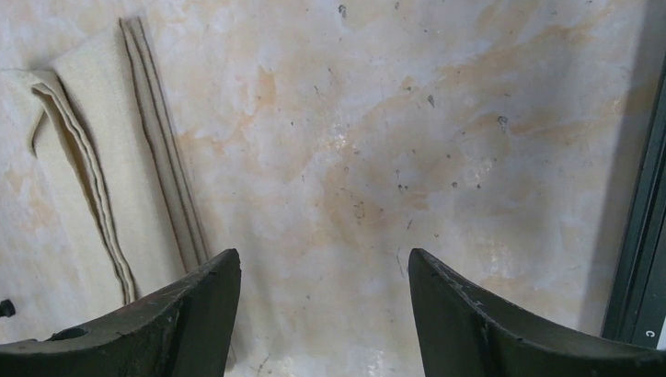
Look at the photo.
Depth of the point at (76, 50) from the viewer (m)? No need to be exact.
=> Approximately 0.28 m.
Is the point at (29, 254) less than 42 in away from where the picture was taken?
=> yes
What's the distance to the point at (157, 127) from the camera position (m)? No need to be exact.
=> Around 0.26 m.
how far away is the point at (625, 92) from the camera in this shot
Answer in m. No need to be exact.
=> It's about 0.13 m away.
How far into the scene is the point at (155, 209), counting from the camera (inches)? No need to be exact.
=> Roughly 11 in.
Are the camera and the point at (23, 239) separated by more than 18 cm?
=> yes
